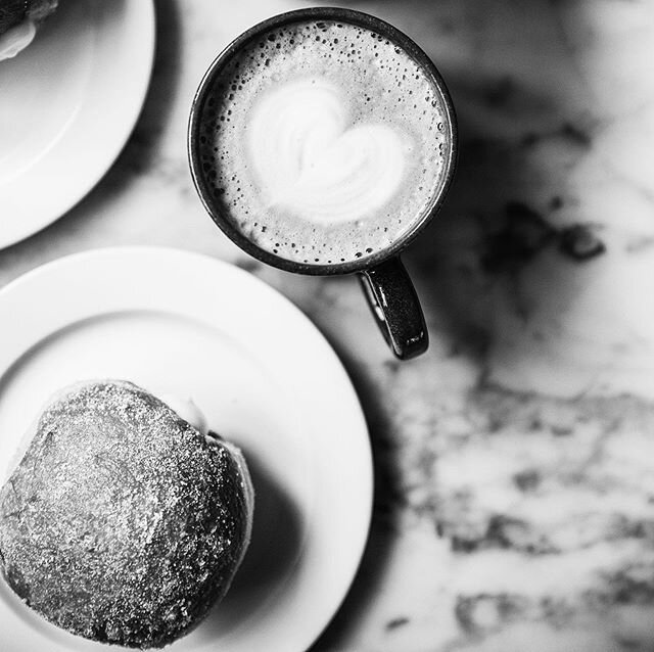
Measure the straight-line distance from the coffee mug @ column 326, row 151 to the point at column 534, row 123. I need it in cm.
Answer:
about 10.4cm
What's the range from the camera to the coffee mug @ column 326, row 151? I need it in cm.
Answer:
about 44.5cm
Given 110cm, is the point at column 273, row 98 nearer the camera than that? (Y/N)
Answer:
Y
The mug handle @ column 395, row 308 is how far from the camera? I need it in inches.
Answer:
about 17.0in
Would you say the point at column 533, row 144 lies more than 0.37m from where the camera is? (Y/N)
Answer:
Y
